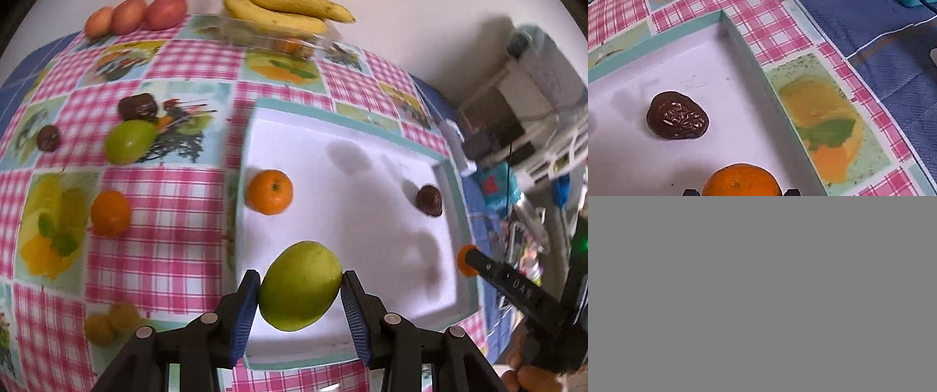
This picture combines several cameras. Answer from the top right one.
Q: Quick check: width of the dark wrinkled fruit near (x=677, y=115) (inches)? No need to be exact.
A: Around 2 inches.
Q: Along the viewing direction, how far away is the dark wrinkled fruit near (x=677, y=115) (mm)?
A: Around 185 millimeters.
